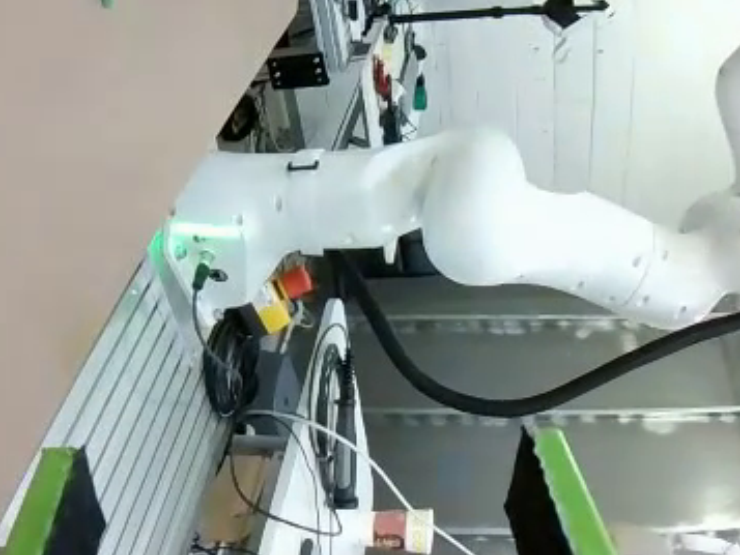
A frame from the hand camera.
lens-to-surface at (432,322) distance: 347.0 centimeters.
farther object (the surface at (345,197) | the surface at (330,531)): The surface at (330,531).
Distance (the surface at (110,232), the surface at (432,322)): 307.1 centimeters.
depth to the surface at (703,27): 281.9 centimeters.
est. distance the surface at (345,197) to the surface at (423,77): 229.1 centimeters.
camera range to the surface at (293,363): 111.5 centimeters.
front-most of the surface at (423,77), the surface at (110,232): The surface at (110,232).
